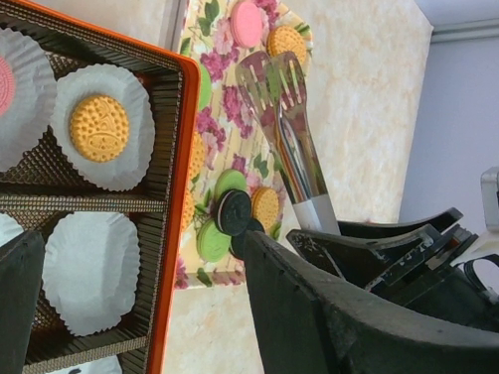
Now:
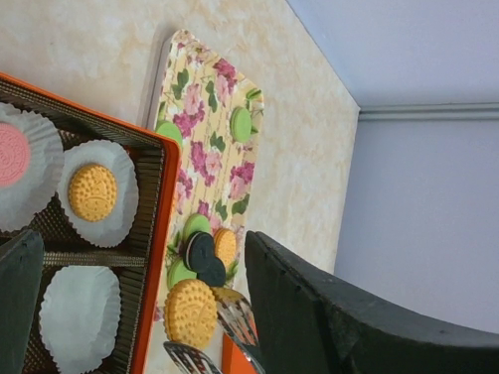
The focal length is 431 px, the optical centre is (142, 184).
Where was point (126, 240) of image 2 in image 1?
[143, 182]
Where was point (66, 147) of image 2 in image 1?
[60, 73]
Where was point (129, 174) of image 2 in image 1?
[143, 105]
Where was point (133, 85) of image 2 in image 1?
[145, 0]
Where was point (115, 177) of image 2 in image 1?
[126, 109]
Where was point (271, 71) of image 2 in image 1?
out of view
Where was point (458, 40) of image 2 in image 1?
out of view
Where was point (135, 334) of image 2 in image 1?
[157, 288]
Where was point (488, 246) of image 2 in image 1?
out of view
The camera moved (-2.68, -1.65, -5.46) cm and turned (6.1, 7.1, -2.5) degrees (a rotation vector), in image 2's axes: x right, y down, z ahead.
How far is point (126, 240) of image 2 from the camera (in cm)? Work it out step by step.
Match in image 1: (143, 182)
Lens distortion: small
Without the rotation = (143, 182) rotated by (-6.1, -7.1, 2.5) degrees = (88, 227)
Shift in x = 88 - 126 = -38 px
Pixels from centre = 88 - 142 = -54 px
Depth = (focal length * move right - pixels from centre * move ahead) / shift = (431 * (-2.68) - (-54) * (-5.46)) / (-38) = (-1155.08 - 294.84) / (-38) = -1449.92 / (-38) = 38.2 cm
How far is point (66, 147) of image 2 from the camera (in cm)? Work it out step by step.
Match in image 1: (60, 73)
Lens distortion: small
Without the rotation = (60, 73) rotated by (-6.1, -7.1, 2.5) degrees = (10, 114)
Shift in x = 10 - 66 = -56 px
Pixels from centre = 10 - 142 = -132 px
Depth = (focal length * move right - pixels from centre * move ahead) / shift = (431 * (-2.68) - (-132) * (-5.46)) / (-56) = (-1155.08 - 720.72) / (-56) = -1875.8 / (-56) = 33.5 cm
